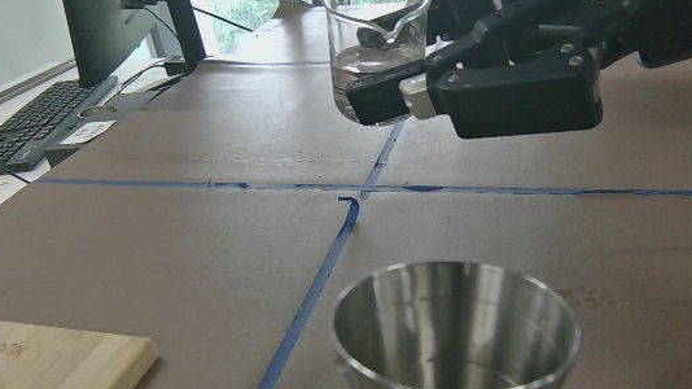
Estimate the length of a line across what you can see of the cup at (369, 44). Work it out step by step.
Actual span ≈ 4.0 cm
Endpoints: (329, 49), (426, 37)
Apparent span = √((426 - 329)² + (49 - 37)²) = 98 px
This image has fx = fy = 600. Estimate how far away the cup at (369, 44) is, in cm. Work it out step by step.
Distance from the camera = focal length × actual span / apparent span = 600 × 4.0 / 98 = 24.5 cm
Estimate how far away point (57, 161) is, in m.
0.871
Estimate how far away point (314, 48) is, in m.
1.050
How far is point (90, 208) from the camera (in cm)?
62.2
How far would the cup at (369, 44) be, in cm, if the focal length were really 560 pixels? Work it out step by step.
Distance from the camera = focal length × actual span / apparent span = 560 × 4.0 / 98 = 22.9 cm
